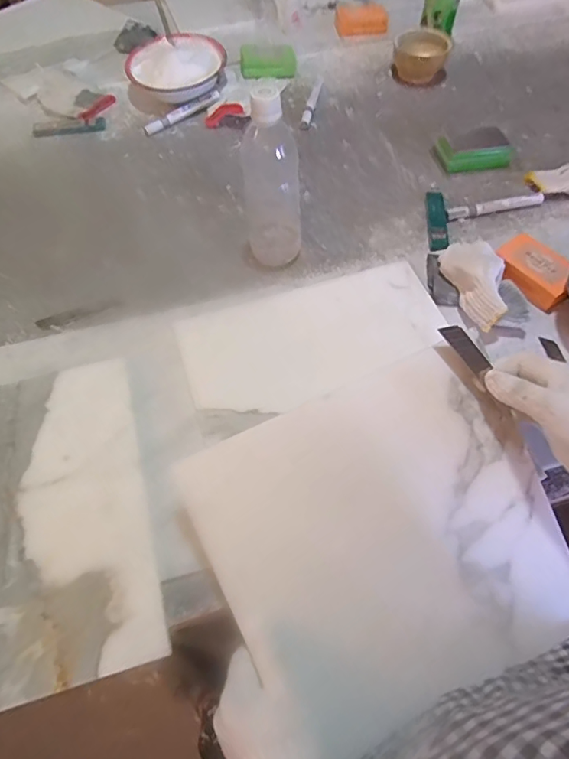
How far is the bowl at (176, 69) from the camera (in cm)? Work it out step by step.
Edges: (124, 65), (225, 65)
Real size parallel to the image plane ≈ 17.4 cm
Size in the image = 225 − 124 = 101 px
Focal length ≈ 480 px
Depth = focal length × real size ÷ size in the image = 480 × 17.4 ÷ 101 = 82.7 cm
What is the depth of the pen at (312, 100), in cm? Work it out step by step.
Edges: (318, 79), (303, 129)
Real size parallel to the image plane ≈ 9.0 cm
Size in the image = √((318 − 303)² + (129 − 79)²) = 52 px
Depth = focal length × real size ÷ size in the image = 480 × 9.0 ÷ 52 = 83.1 cm
